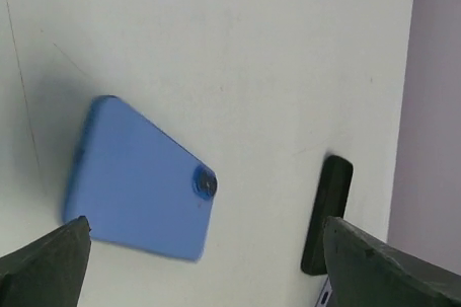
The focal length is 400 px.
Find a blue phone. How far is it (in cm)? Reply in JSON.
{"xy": [144, 194], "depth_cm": 25.7}
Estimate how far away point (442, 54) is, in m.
0.705
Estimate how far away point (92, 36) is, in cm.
21.5
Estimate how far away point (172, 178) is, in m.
0.274
